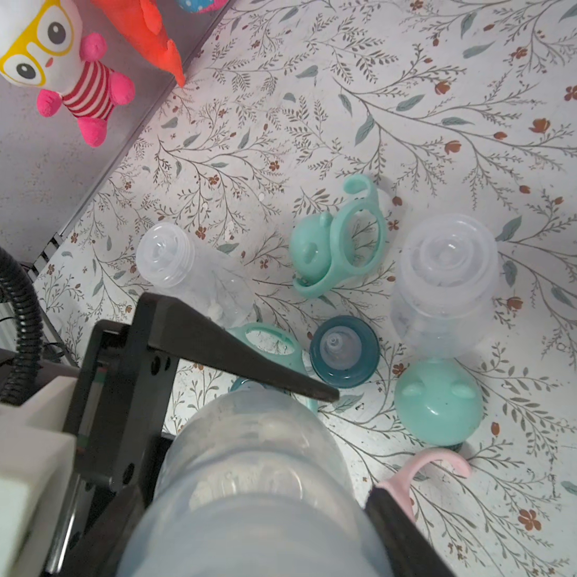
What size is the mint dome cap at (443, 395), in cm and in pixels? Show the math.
Physical size ≈ 6.2 cm
Opposite edges: (409, 431), (466, 372)
Size in the image = √((466 − 409)² + (431 − 372)²) = 82 px
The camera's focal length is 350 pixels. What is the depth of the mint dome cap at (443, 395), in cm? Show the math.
Distance from the camera = focal length × physical size ÷ size in the image = 350 × 6.2 ÷ 82 = 26.5 cm
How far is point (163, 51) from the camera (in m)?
0.536
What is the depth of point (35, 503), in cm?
6.6
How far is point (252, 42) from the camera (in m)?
0.541
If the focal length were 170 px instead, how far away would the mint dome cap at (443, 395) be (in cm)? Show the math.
Distance from the camera = focal length × physical size ÷ size in the image = 170 × 6.2 ÷ 82 = 12.9 cm
